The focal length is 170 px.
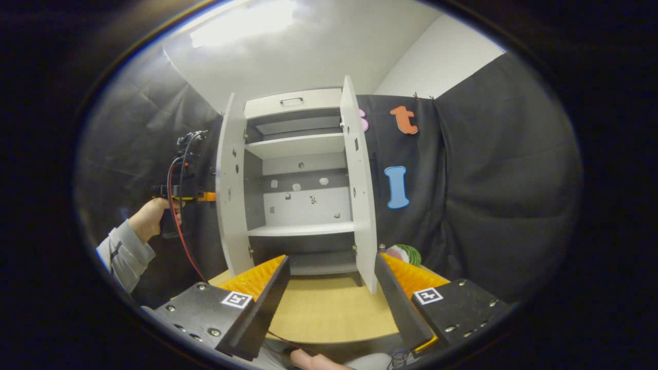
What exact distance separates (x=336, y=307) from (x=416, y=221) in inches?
32.43

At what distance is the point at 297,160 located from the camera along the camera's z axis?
3.121ft

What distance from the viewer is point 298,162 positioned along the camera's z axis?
951 millimetres

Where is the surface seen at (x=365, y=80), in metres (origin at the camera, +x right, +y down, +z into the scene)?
(0.541, -1.868, 1.942)

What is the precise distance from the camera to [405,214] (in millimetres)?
1022

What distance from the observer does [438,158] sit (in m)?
1.003

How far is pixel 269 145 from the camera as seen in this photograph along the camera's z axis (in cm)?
71.0

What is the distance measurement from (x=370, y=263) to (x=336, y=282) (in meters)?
0.428

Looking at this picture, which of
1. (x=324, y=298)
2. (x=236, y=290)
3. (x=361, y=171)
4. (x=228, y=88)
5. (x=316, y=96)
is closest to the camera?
(x=236, y=290)

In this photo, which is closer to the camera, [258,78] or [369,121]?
[369,121]

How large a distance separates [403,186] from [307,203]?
641 millimetres

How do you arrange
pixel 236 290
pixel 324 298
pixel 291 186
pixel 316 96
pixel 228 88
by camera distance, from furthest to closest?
1. pixel 228 88
2. pixel 291 186
3. pixel 316 96
4. pixel 324 298
5. pixel 236 290

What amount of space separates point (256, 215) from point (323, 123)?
0.672m

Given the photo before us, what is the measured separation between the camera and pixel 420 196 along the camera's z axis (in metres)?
1.014

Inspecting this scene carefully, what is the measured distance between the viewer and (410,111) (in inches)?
41.70

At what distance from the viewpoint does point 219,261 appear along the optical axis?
0.906m

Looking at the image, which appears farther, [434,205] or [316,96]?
[434,205]

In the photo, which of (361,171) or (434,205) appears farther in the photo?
(434,205)

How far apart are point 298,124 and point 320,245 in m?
0.815

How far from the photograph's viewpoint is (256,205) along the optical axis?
80.3 centimetres

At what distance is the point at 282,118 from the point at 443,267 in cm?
165.9

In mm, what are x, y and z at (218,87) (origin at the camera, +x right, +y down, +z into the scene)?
(-1469, -1512, 1369)

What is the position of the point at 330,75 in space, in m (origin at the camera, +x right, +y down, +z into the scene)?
(0.003, -1.770, 1.763)
